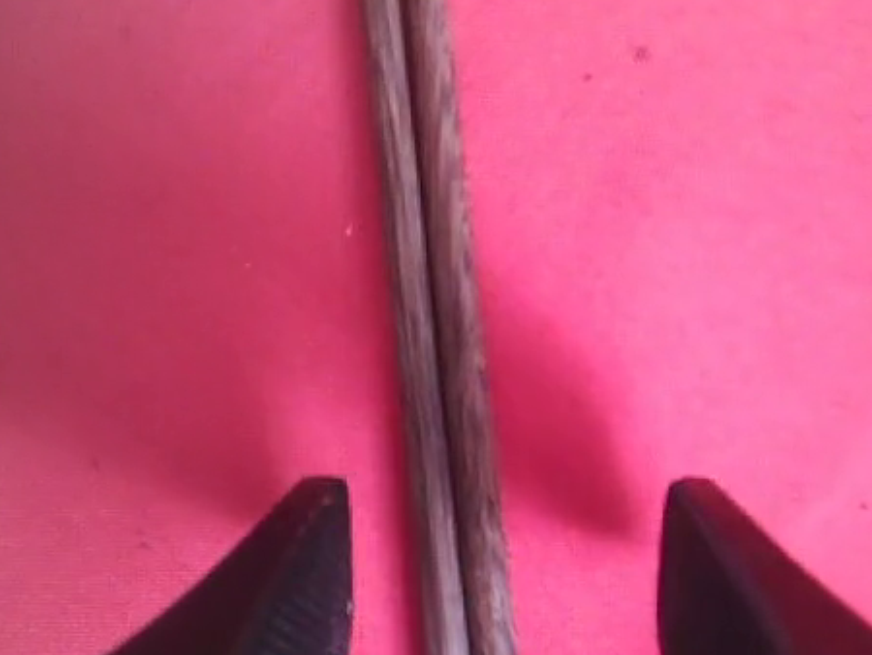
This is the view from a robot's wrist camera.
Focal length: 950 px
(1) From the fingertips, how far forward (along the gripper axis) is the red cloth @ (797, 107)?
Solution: 0.030 m
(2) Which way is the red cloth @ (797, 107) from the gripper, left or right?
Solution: right
